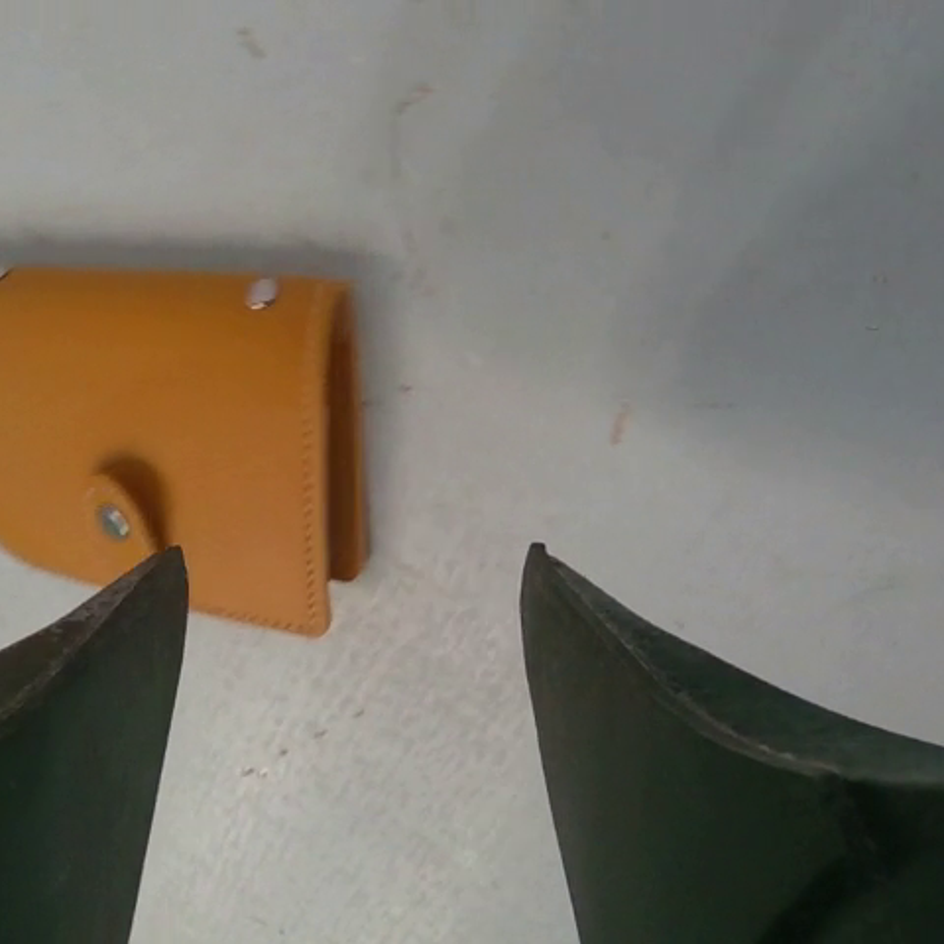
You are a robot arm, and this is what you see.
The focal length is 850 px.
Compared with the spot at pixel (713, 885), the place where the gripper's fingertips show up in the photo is higher.
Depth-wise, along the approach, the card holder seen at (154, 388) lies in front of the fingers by 5.2 centimeters.
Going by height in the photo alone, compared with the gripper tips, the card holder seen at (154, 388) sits higher.
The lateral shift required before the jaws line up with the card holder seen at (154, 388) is 4.4 centimeters to the left.
